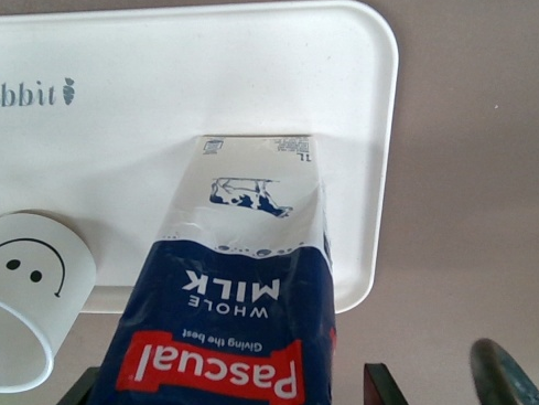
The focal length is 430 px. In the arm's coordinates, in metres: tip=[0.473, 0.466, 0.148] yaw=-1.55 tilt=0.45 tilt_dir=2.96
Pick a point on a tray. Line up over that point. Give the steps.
Tray: at (132, 59)
Spot straight below the gripper: (267, 187)
Gap right in the image ≈ -0.077 m
Gap up in the image ≈ 0.085 m
Image right, in the arm's axes = (cos(yaw), sin(yaw)) = (cos(-1.55), sin(-1.55)) = (0.021, -1.000)
Image up, in the arm's axes = (-sin(yaw), cos(yaw)) = (1.000, 0.021)
Move = gap right * image right + gap up * image up = -0.077 * (0.021, -1.000) + 0.085 * (1.000, 0.021) = (0.083, 0.079) m
New position = tip + move = (0.473, 0.466) + (0.083, 0.079) = (0.556, 0.545) m
Distance to move = sqrt(0.083^2 + 0.079^2) = 0.115 m
Lined up already (within 0.02 m)? 0.115 >= 0.02, so no
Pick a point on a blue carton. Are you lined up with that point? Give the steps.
Blue carton: at (229, 312)
Spot straight below the gripper: (267, 187)
Gap right in the image ≈ 0.000 m
Gap up in the image ≈ 0.035 m, after correcting for the viewing angle (in raw pixels, the point is below the landing spot)
Image right, in the arm's axes = (cos(yaw), sin(yaw)) = (cos(-1.55), sin(-1.55)) = (0.021, -1.000)
Image up, in the arm's axes = (-sin(yaw), cos(yaw)) = (1.000, 0.021)
Move = gap right * image right + gap up * image up = 0.000 * (0.021, -1.000) + 0.035 * (1.000, 0.021) = (0.035, 0.001) m
New position = tip + move = (0.473, 0.466) + (0.035, 0.001) = (0.508, 0.467) m
Distance to move = sqrt(0.035^2 + 0.001^2) = 0.035 m
Lined up (within 0.02 m)? 0.035 >= 0.02, so no
